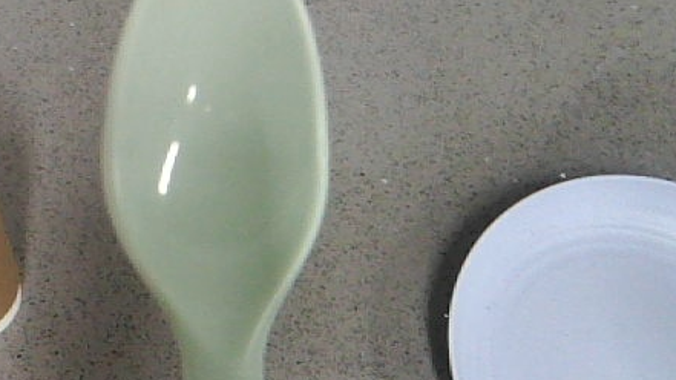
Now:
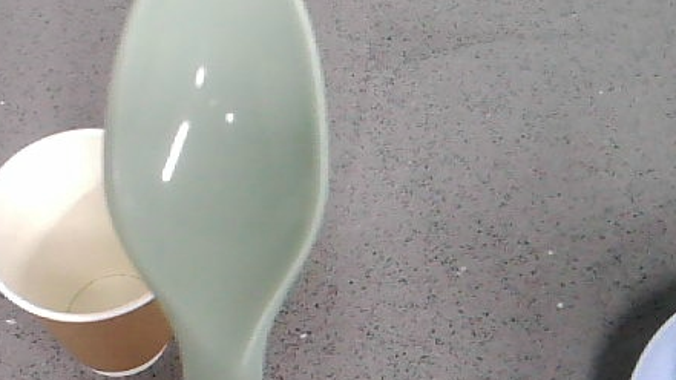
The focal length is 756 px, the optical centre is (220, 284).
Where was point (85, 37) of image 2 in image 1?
out of view
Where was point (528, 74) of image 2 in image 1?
[358, 15]
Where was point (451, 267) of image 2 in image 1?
hidden
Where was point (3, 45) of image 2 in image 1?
out of view
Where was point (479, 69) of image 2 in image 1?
[311, 15]
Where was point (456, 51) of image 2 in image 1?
out of view
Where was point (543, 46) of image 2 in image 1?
out of view
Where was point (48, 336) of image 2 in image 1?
out of view
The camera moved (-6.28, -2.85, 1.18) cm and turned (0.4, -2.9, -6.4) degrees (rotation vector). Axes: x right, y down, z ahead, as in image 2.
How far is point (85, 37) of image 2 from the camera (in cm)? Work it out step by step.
Match in image 1: out of view, so can't triangulate
Estimated depth ≈ 50.3 cm
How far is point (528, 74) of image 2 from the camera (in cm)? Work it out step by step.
Match in image 1: (358, 15)
Lens distortion: small
Without the rotation = (358, 15) rotated by (-0.4, 2.9, 6.4) degrees = (427, 37)
Parallax in x = 427 − 528 = -101 px
Pixels from centre = 427 − 220 = 207 px
Depth = (focal length × move right − pixels from centre × move ahead) ÷ parallax = (756 × (-6.28) − 207 × 1.18) ÷ (-101) = (-4747.68 − 244.26) ÷ (-101) = -4991.94 ÷ (-101) = 49.4 cm
